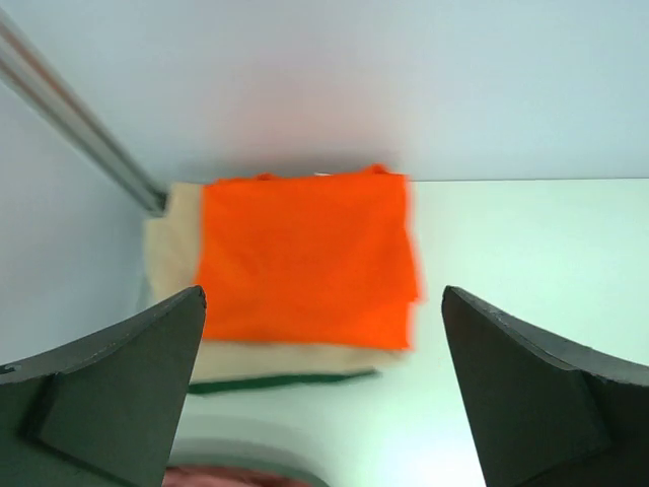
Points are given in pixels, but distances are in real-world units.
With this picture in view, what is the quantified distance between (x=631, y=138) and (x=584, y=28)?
178 millimetres

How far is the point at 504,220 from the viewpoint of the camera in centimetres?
48.4

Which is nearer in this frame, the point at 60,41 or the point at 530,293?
the point at 60,41

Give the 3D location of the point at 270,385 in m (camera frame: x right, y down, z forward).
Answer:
(-0.058, 0.141, 0.416)

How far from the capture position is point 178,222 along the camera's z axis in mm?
470

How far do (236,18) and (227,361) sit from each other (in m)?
0.32

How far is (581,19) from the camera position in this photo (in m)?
0.31

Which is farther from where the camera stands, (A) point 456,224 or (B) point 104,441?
(A) point 456,224

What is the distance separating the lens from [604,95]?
0.38 meters

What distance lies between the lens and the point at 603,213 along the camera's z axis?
47.5 cm

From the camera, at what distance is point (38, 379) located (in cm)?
6.5

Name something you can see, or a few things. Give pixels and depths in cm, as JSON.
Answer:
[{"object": "orange shirt", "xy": [303, 259], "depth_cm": 41.5}, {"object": "dark green shirt", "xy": [275, 383], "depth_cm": 41.2}, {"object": "tan shirt", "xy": [171, 227], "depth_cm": 46.9}]

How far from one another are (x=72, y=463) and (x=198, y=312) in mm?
70

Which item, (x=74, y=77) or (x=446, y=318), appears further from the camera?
(x=74, y=77)

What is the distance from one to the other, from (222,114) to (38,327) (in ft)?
0.94

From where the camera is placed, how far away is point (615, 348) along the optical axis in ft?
1.37

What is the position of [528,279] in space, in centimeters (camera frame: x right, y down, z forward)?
(23.5, 3.3, 45.4)

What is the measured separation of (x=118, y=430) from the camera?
0.289 ft
